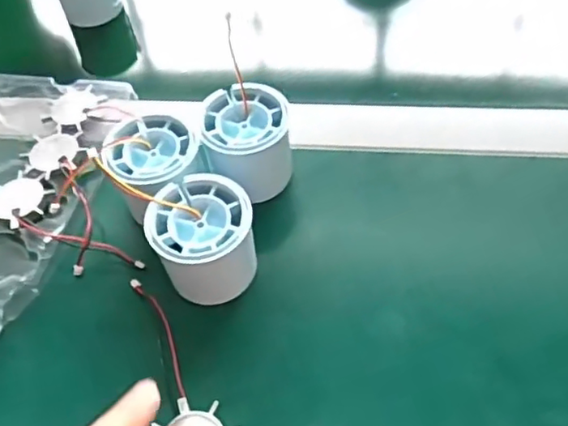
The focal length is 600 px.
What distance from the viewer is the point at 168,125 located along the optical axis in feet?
1.161

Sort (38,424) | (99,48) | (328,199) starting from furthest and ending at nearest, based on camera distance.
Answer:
(99,48), (328,199), (38,424)

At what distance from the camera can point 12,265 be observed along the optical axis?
34.3 cm

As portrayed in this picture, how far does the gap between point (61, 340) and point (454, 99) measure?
0.992 ft

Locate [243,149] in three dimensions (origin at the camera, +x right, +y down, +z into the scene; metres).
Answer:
(-0.023, -0.036, 0.336)

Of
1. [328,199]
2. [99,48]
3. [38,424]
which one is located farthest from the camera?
[99,48]

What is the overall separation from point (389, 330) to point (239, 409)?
9.0cm

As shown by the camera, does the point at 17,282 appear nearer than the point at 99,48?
Yes

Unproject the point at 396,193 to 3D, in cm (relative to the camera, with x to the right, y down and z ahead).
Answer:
(7.5, -1.3, 40.1)

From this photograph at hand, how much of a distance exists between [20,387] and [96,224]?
107 millimetres

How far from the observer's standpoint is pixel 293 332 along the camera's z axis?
12.97 inches

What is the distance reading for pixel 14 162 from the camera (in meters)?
0.395

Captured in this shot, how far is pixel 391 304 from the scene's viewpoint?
1.101 feet

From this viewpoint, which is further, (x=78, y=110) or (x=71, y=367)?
(x=78, y=110)

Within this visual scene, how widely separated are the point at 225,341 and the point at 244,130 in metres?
0.122

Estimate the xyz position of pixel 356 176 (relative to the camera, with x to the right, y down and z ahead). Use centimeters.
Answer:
(4.8, -2.5, 40.0)

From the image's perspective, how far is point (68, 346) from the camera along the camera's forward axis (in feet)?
1.119

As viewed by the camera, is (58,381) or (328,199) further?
(328,199)

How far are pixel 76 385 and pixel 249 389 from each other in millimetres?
106

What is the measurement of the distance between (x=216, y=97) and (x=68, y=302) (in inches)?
5.93

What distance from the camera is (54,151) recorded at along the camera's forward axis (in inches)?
15.31

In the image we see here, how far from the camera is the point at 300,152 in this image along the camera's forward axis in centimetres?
38.8

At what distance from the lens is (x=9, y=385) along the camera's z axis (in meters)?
0.320
